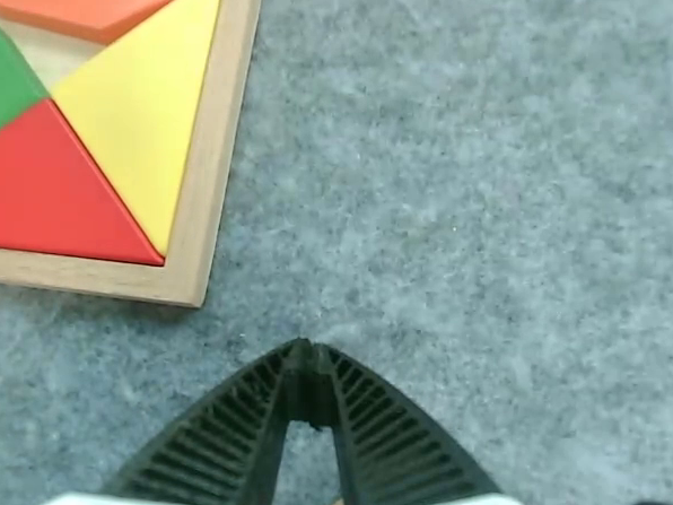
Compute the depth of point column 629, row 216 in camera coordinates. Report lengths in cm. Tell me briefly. 14.2 centimeters from the camera.
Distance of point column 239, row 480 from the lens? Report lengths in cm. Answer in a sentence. Point column 239, row 480 sits about 8.3 centimeters away.
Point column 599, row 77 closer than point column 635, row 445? no
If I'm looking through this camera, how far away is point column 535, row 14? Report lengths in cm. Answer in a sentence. It's about 15.8 centimeters away.
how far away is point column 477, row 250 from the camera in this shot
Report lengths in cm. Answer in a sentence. It's roughly 14.4 centimeters from the lens.
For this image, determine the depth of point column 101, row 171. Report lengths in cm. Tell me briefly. Maybe 15.2 centimeters.
